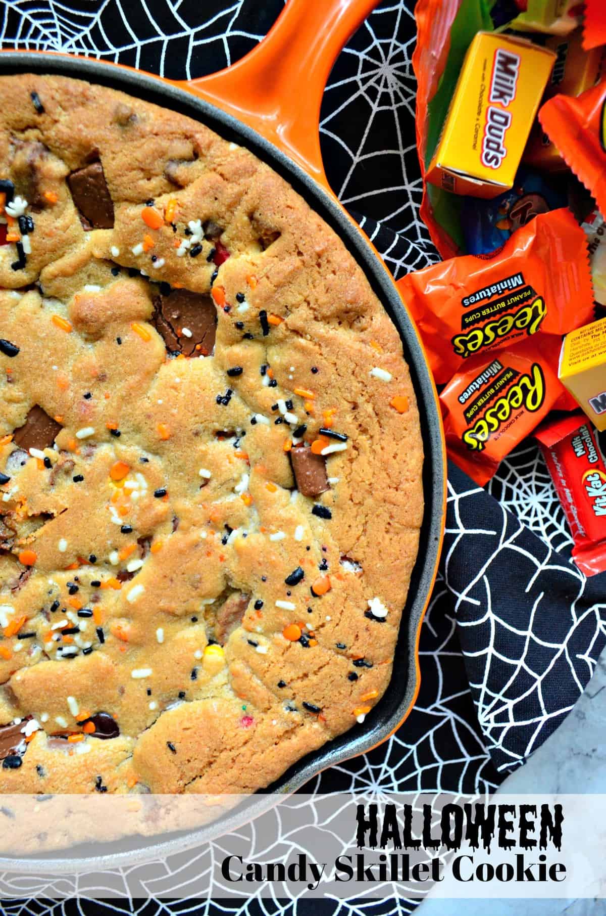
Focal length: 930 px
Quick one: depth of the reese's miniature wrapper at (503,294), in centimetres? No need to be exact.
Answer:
I'd say 33 centimetres.
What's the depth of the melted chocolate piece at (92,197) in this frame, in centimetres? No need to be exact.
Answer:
The camera is 28 centimetres from the melted chocolate piece at (92,197).
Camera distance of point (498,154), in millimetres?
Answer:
Roughly 316 millimetres from the viewpoint.
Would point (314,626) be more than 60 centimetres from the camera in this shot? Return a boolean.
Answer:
False
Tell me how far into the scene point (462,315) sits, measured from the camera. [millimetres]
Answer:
It's roughly 329 millimetres from the lens.
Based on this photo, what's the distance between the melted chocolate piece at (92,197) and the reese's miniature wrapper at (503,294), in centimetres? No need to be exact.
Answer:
roughly 15 centimetres
